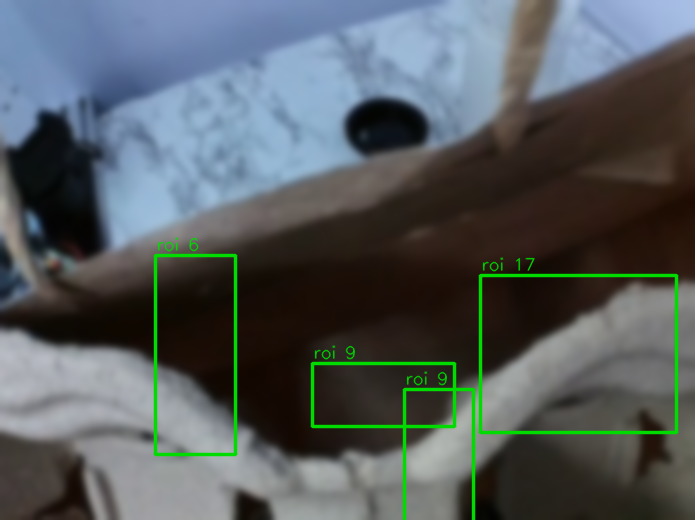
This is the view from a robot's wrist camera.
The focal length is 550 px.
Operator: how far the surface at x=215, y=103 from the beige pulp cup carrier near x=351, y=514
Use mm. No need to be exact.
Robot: 650 millimetres
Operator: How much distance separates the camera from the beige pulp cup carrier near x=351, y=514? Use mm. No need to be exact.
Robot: 66 millimetres
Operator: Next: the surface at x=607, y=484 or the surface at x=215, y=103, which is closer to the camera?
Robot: the surface at x=607, y=484
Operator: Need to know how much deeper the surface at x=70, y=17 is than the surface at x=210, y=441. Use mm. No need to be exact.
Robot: 525 millimetres
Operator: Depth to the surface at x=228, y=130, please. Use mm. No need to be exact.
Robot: 622 millimetres
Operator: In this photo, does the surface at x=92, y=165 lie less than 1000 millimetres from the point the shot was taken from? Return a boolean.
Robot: true
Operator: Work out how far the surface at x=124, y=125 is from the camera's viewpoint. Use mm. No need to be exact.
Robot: 648 millimetres
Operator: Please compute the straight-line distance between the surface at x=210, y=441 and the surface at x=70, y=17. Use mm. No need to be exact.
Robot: 706 millimetres
